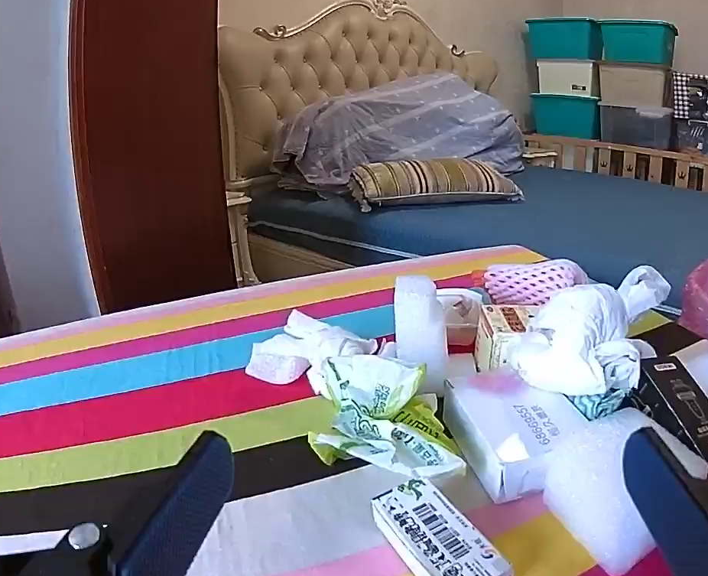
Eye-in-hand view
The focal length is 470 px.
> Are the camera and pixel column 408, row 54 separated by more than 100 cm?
yes
